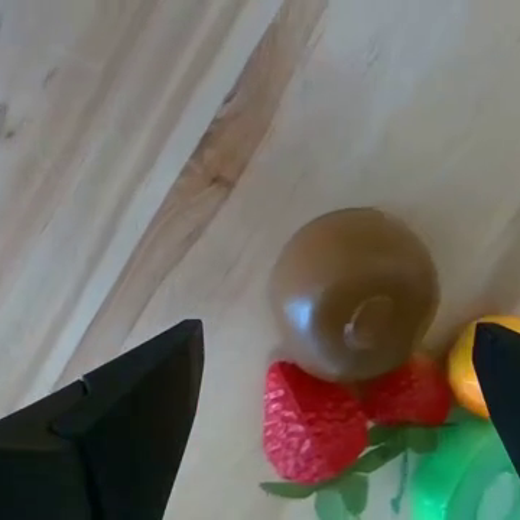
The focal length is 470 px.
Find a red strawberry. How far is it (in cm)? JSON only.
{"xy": [314, 425], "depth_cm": 13.0}
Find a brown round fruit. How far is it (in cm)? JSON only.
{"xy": [353, 293], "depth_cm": 12.1}
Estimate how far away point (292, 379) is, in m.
0.14
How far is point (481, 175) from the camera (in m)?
0.15
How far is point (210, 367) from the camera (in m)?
0.15
